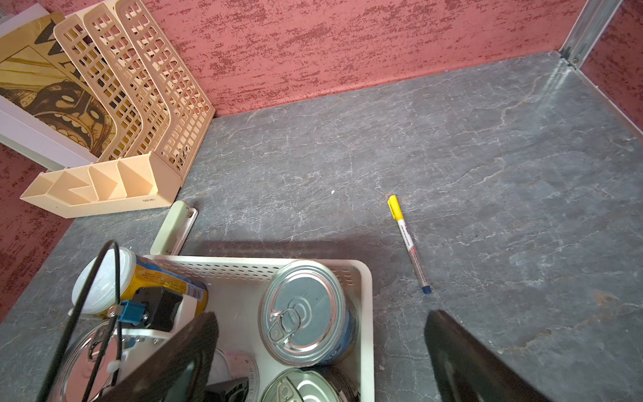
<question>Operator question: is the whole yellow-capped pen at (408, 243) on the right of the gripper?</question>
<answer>yes</answer>
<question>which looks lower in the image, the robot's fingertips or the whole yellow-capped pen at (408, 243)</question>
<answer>the robot's fingertips</answer>
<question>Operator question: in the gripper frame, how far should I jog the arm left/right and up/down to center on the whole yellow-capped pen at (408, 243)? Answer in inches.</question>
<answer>5.0 to the right, 4.3 down</answer>
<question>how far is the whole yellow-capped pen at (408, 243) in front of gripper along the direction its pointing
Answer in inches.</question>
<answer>7.8</answer>
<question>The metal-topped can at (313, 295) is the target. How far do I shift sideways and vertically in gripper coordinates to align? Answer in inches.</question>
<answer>0.2 to the left, 3.5 down</answer>
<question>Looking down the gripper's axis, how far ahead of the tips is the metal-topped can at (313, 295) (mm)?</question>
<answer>92</answer>
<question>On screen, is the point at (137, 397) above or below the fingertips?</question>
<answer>below</answer>
